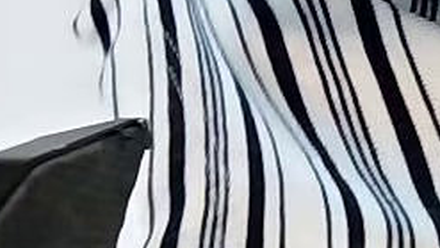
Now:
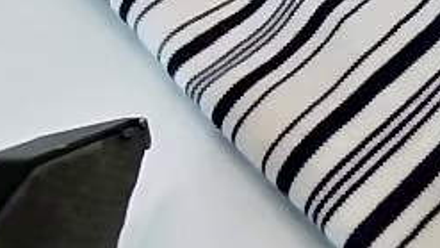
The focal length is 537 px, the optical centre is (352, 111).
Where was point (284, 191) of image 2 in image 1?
moved
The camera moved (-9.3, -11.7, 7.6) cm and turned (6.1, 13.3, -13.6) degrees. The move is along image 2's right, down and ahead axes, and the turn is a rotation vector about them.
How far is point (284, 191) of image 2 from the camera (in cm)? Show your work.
In image 1: it moved, so can't triangulate
Depth ≈ 10.2 cm
